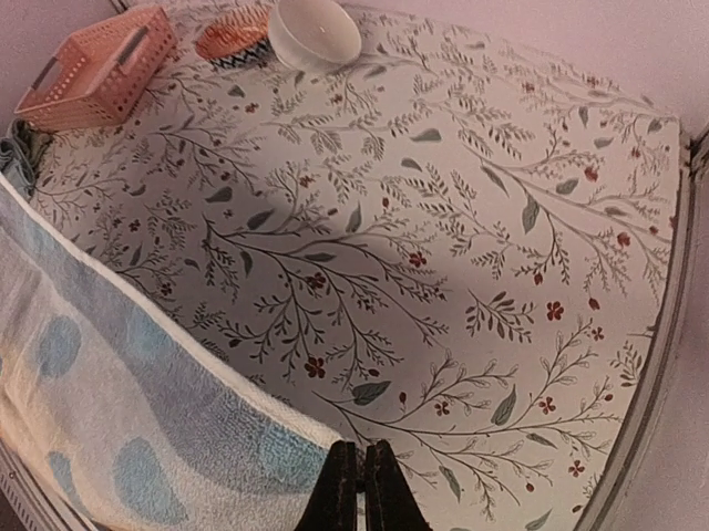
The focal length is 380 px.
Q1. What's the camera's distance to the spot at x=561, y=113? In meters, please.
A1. 0.350 m

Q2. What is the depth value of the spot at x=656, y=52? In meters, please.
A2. 0.284 m

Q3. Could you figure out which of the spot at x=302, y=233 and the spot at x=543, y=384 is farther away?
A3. the spot at x=302, y=233

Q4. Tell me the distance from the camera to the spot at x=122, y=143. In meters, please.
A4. 0.456 m

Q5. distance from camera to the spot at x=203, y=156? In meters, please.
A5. 0.410 m

